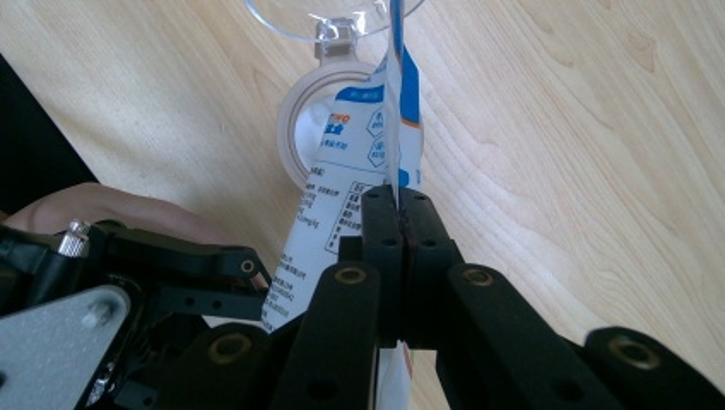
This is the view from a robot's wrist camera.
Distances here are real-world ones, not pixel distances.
| Distance (point (621, 161), point (515, 383)) | 34.5 cm |
| point (515, 383) z distance from camera | 4.9 cm |
| range to point (493, 69) | 30.4 cm |
| far object point (383, 154) vs point (621, 161) | point (621, 161) |
| distance point (383, 154) to point (117, 53) | 24.8 cm |
| point (117, 53) z-depth | 26.9 cm |
| viewer distance to point (428, 86) | 29.7 cm |
